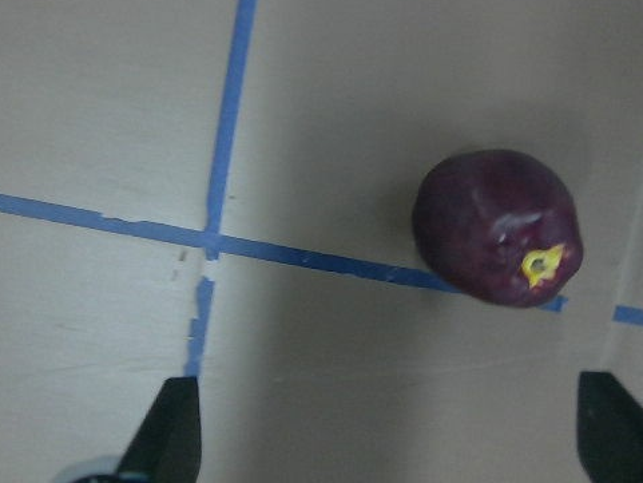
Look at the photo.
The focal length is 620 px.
How much left-right adjustment before the fingers are lined up with the red apple located at x=495, y=214 (cm)? -> Right by 5.9 cm
Along the approach direction, how far is the red apple located at x=495, y=214 past the fingertips (cm)? -> 12.7 cm
Homework: in the wrist camera image, how far above or below the gripper axis is the red apple located at x=495, y=214 (cm)? -> Up by 2.0 cm
